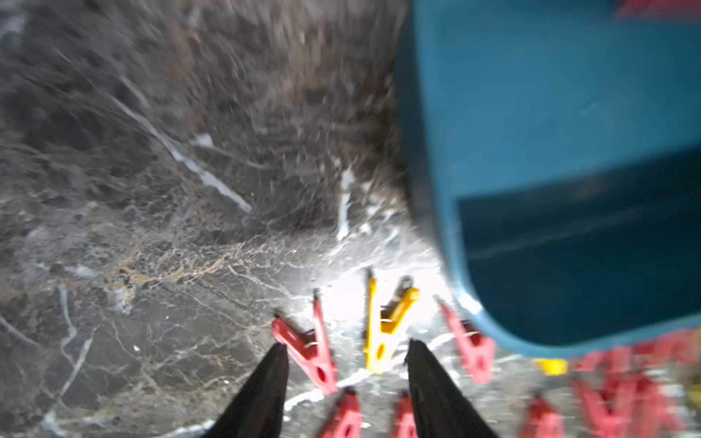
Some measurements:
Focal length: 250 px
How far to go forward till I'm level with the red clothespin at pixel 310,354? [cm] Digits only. 3.5
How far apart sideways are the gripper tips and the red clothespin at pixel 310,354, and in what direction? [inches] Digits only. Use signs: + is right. -0.8
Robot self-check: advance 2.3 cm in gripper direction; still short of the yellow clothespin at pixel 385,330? Yes.
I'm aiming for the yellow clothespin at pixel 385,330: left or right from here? right
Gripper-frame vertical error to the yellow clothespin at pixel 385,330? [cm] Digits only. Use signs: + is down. 3.9
